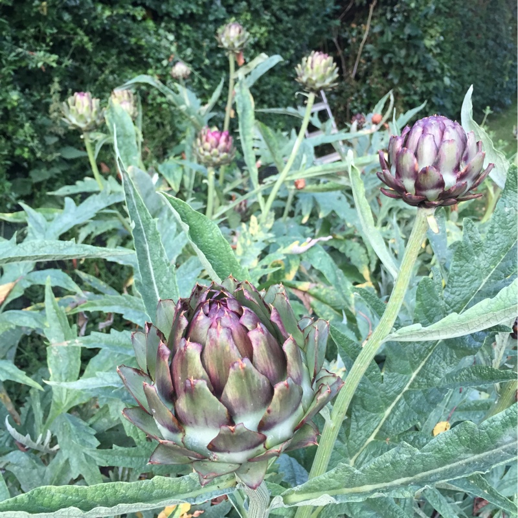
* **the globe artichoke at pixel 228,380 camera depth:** 0.411 meters
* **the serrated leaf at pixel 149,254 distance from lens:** 0.527 meters
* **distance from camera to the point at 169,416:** 0.415 meters
